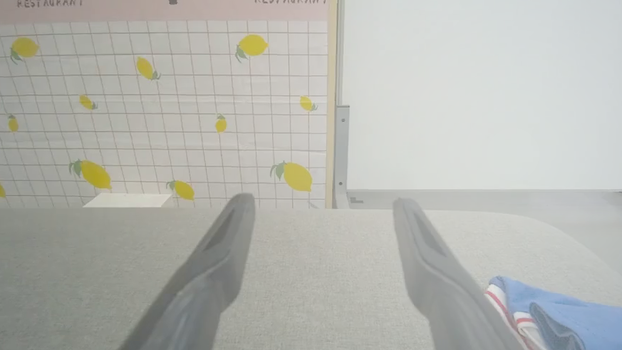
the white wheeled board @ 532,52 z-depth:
39 inches
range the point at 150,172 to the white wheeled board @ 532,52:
45 inches
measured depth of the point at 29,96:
37 inches
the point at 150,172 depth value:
40 inches
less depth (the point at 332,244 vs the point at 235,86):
the point at 332,244
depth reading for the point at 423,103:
42 inches
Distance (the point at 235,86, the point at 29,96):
22 inches
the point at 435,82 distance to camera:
41 inches
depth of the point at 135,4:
33 inches
